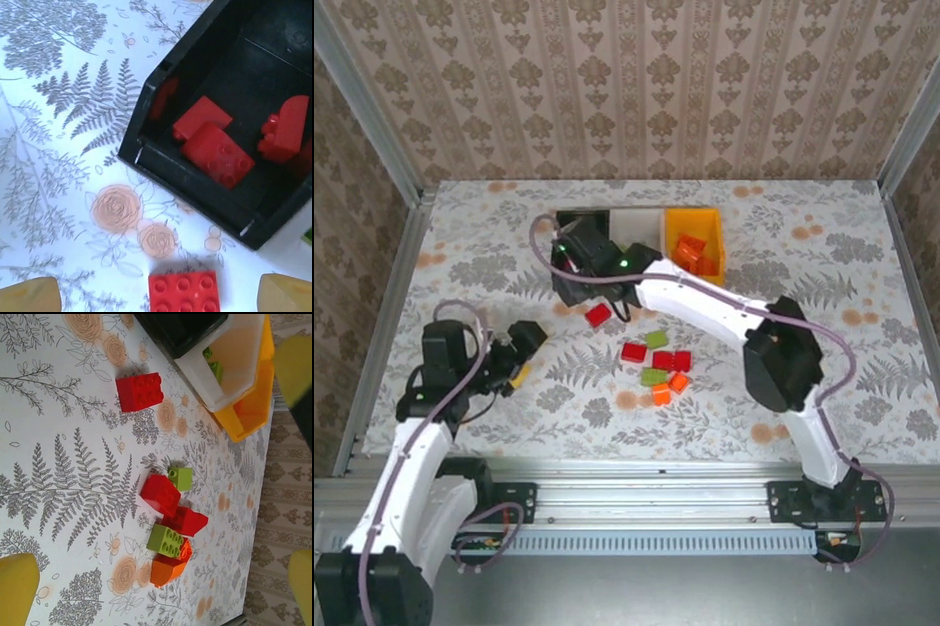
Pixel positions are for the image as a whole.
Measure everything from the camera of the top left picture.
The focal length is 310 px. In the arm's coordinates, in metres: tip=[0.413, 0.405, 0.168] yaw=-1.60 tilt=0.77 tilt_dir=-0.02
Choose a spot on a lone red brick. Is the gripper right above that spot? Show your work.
Lone red brick: at (184, 296)
Spot straight below the gripper: (160, 283)
Offset right in the picture ≈ 0.016 m
Offset up in the picture ≈ -0.009 m
Picture right, in the arm's axes = (cos(yaw), sin(yaw)) = (cos(-1.60), sin(-1.60)) = (-0.029, -1.000)
Picture up, in the arm's axes = (-sin(yaw), cos(yaw)) = (1.000, -0.029)
Move = offset right * picture right + offset up * picture up = 0.016 * (-0.029, -1.000) + (-0.009) * (1.000, -0.029) = (-0.009, -0.016) m
Goal = tip + move = (0.413, 0.405) + (-0.009, -0.016) = (0.404, 0.389) m
Length of the move = sqrt((-0.009)^2 + (-0.016)^2) = 0.018 m
Lined up (within 0.02 m)? 0.018 < 0.02, so yes
